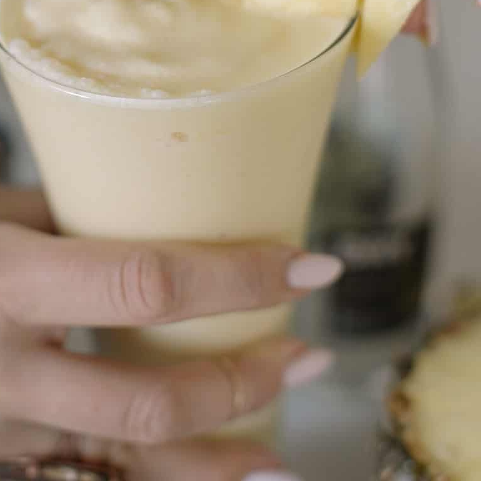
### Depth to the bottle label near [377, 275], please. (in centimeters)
45.2cm

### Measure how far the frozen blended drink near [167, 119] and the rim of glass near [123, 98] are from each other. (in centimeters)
1.1cm

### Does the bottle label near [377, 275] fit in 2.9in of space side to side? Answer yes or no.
yes

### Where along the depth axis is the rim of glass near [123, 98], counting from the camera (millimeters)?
315mm

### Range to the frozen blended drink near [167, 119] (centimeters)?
31.8cm

